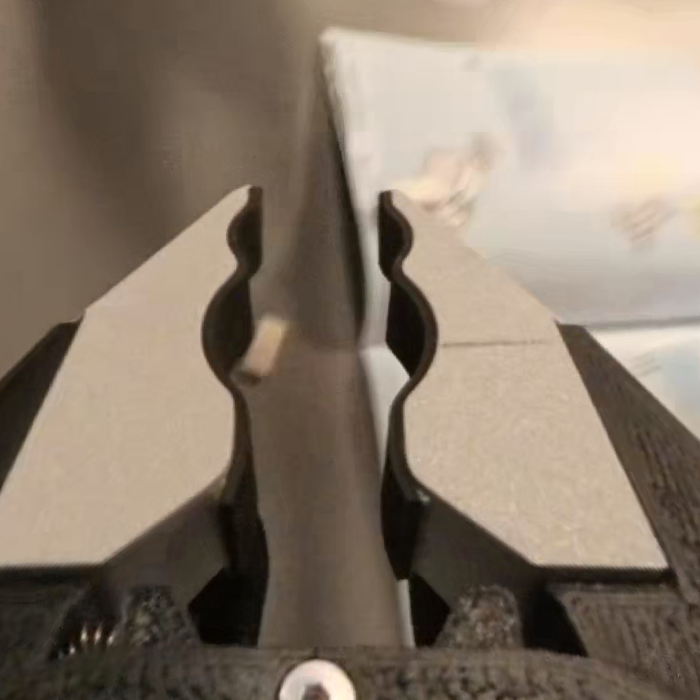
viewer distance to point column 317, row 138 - 22.4 centimetres
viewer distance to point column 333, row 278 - 21.7 centimetres
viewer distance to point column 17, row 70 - 18.8 centimetres
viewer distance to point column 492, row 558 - 7.0 centimetres
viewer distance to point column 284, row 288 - 21.0 centimetres
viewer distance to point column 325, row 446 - 20.6 centimetres
